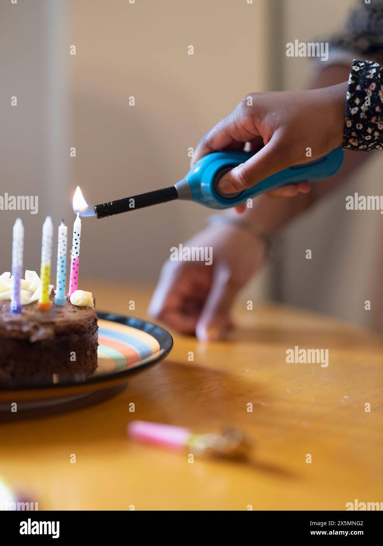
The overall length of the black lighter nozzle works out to 59mm.
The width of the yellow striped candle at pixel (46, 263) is 6mm.
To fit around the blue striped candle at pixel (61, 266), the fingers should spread 5mm.
